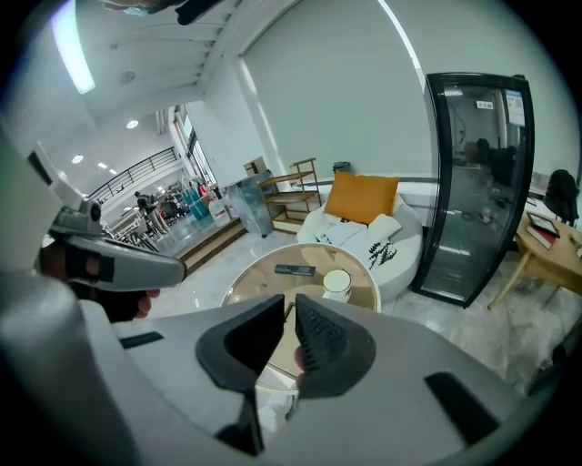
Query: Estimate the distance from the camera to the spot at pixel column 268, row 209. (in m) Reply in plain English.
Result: Depth: 1.73 metres.
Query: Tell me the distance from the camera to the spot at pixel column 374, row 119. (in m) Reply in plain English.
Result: 0.85 metres.
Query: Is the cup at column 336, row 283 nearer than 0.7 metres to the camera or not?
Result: yes
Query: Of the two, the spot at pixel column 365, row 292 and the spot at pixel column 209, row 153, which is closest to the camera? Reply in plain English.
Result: That would be the spot at pixel column 365, row 292.
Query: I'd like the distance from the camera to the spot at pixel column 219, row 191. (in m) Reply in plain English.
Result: It's about 2.42 metres away.
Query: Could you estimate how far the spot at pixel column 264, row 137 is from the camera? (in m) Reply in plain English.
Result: Its depth is about 1.56 metres.
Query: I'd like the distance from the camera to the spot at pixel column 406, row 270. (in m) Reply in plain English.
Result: That's 0.56 metres.
